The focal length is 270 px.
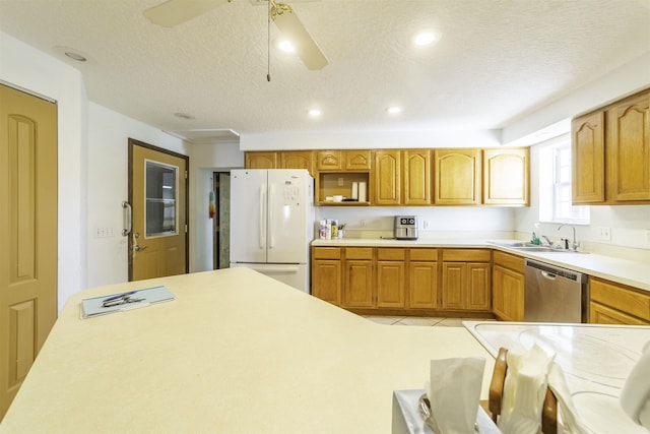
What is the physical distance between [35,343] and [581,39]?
392 centimetres

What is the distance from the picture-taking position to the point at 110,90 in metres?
2.34

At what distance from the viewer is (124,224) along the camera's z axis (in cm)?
290

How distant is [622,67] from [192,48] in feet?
9.55

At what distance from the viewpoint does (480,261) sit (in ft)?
10.4

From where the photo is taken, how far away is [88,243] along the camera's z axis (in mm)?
2586

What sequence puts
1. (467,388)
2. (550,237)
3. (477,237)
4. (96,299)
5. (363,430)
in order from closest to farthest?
(467,388), (363,430), (96,299), (550,237), (477,237)

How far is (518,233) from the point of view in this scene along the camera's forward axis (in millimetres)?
3588

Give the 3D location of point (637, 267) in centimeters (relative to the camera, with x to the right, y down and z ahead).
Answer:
(217, 35, 190)

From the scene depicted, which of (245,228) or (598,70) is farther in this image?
(245,228)

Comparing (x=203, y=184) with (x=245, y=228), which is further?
(x=203, y=184)

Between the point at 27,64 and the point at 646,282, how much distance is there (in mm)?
3915

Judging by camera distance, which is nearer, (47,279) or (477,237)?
(47,279)

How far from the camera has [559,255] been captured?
94.3 inches

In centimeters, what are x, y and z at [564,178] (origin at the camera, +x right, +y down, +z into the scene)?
(263, -42, 300)

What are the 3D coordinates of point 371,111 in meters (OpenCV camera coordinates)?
(0.47, -1.08, 2.79)

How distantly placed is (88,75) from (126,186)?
1186 mm

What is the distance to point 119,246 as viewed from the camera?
9.37 ft

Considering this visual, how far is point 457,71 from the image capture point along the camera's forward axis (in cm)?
201

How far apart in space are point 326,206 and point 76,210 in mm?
2667

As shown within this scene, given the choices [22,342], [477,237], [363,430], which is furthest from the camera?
[477,237]

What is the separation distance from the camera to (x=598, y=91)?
2.07 metres

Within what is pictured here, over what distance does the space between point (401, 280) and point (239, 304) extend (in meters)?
2.47
